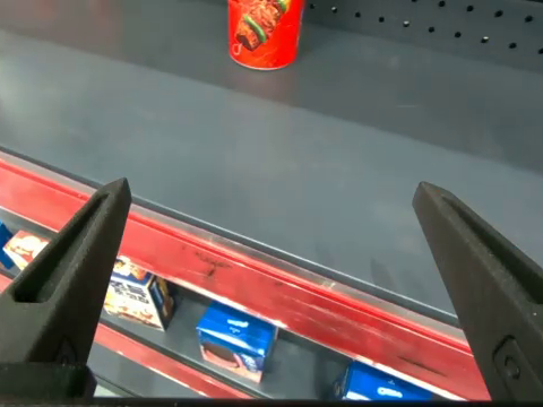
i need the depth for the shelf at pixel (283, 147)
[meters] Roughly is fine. Around 0.31 m
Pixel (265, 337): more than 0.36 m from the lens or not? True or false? True
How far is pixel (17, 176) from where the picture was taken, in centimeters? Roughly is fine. Around 27 cm
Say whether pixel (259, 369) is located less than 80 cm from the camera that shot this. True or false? True
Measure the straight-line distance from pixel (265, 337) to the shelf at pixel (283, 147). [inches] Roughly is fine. Around 11 in
